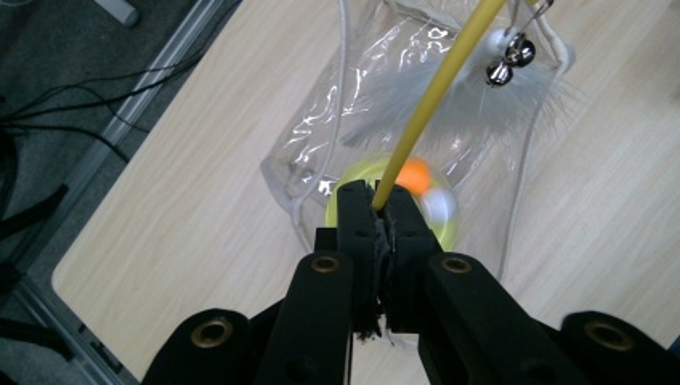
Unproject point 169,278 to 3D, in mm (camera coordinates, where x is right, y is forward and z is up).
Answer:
(-216, 437, -108)

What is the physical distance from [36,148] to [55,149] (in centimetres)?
8.8

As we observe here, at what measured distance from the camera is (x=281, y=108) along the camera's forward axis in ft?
1.390

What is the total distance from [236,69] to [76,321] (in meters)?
1.241

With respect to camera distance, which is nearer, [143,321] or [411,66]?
[411,66]

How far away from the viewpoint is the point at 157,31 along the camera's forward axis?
121.0 cm

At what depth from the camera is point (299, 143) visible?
1.360 ft

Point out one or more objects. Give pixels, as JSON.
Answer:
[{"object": "yellow wand", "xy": [425, 109]}]

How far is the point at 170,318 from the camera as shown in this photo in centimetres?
43.4

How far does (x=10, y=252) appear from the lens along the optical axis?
4.150 ft

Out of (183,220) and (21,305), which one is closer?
(183,220)

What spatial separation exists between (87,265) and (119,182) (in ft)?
0.394

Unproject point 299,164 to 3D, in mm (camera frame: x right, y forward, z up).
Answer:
(-49, 413, 34)

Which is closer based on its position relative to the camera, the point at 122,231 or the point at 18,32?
the point at 122,231

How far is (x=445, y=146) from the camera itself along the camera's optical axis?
38.6 centimetres

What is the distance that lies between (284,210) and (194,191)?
12.1cm

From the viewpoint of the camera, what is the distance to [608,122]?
1.195ft

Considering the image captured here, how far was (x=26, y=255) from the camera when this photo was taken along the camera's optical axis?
1.253 metres
